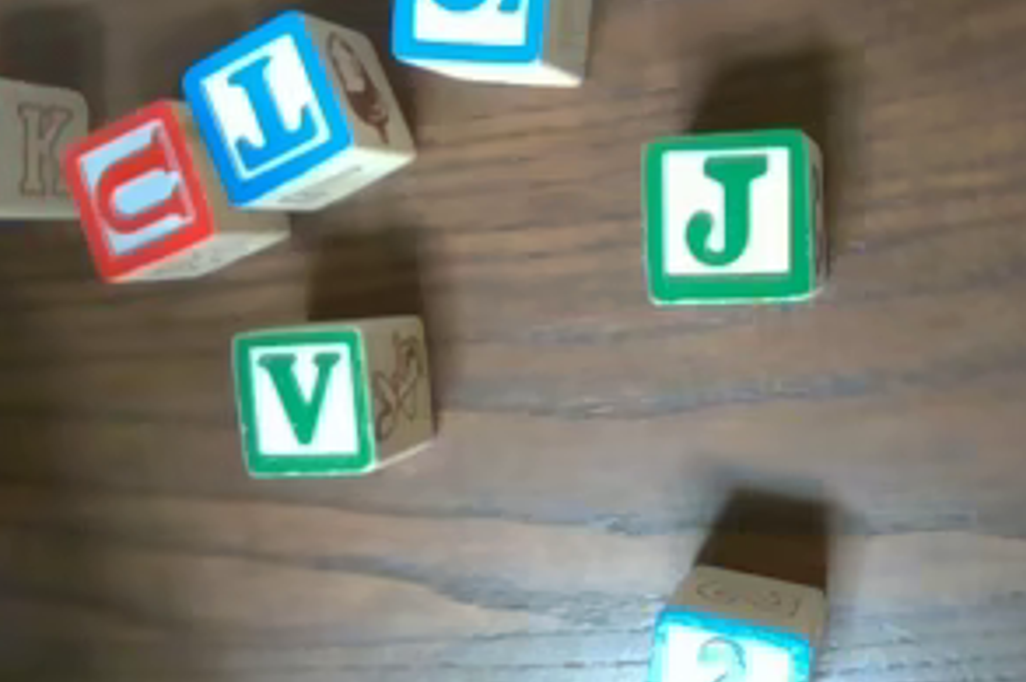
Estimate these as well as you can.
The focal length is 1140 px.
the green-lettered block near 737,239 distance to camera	0.203 m
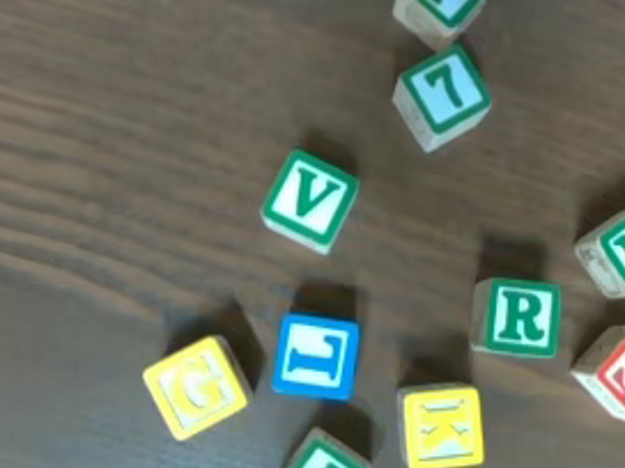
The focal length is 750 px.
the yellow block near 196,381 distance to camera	0.282 m
